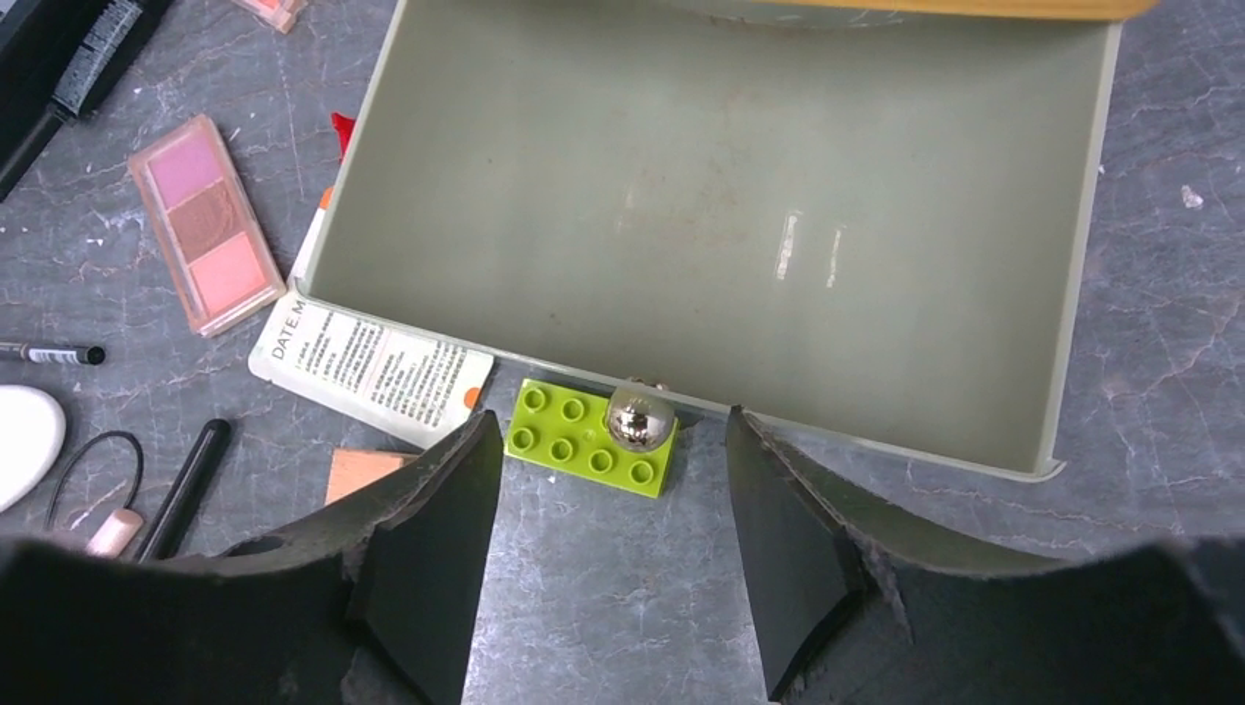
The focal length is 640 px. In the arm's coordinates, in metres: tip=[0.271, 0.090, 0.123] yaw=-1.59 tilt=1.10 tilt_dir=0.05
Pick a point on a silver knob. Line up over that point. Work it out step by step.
Silver knob: pixel (639, 416)
Spot straight below the gripper: (641, 443)
Error right in the picture: about 0.000 m
Error up in the picture: about 0.009 m
Picture right, in the arm's axes = (cos(yaw), sin(yaw)) = (cos(-1.59), sin(-1.59)) = (-0.019, -1.000)
Picture up, in the arm's axes = (-sin(yaw), cos(yaw)) = (1.000, -0.019)
Move = error right * picture right + error up * picture up = 0.000 * (-0.019, -1.000) + 0.009 * (1.000, -0.019) = (0.009, 0.000) m
Target = tip + move = (0.271, 0.090) + (0.009, 0.000) = (0.280, 0.090) m
Length of the move = sqrt(0.009^2 + 0.000^2) = 0.009 m
Lined up to begin with (within 0.02 m)? 0.009 < 0.02, so yes
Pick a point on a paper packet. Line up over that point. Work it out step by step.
Paper packet: pixel (375, 369)
Spot straight below the gripper: (641, 443)
Error right in the picture: about -0.123 m
Error up in the picture: about 0.038 m
Picture right, in the arm's axes = (cos(yaw), sin(yaw)) = (cos(-1.59), sin(-1.59)) = (-0.019, -1.000)
Picture up, in the arm's axes = (-sin(yaw), cos(yaw)) = (1.000, -0.019)
Move = error right * picture right + error up * picture up = -0.123 * (-0.019, -1.000) + 0.038 * (1.000, -0.019) = (0.040, 0.122) m
Target = tip + move = (0.271, 0.090) + (0.040, 0.122) = (0.311, 0.212) m
Length of the move = sqrt(0.040^2 + 0.122^2) = 0.128 m
Lined up to begin with (within 0.02 m)? 0.128 >= 0.02, so no
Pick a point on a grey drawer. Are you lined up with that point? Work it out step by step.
Grey drawer: pixel (706, 193)
Spot straight below the gripper: (641, 443)
Error right in the picture: about 0.024 m
Error up in the picture: about 0.102 m
Picture right, in the arm's axes = (cos(yaw), sin(yaw)) = (cos(-1.59), sin(-1.59)) = (-0.019, -1.000)
Picture up, in the arm's axes = (-sin(yaw), cos(yaw)) = (1.000, -0.019)
Move = error right * picture right + error up * picture up = 0.024 * (-0.019, -1.000) + 0.102 * (1.000, -0.019) = (0.102, -0.026) m
Target = tip + move = (0.271, 0.090) + (0.102, -0.026) = (0.373, 0.064) m
Length of the move = sqrt(0.102^2 + (-0.026)^2) = 0.105 m
Lined up (within 0.02 m)? 0.105 >= 0.02, so no
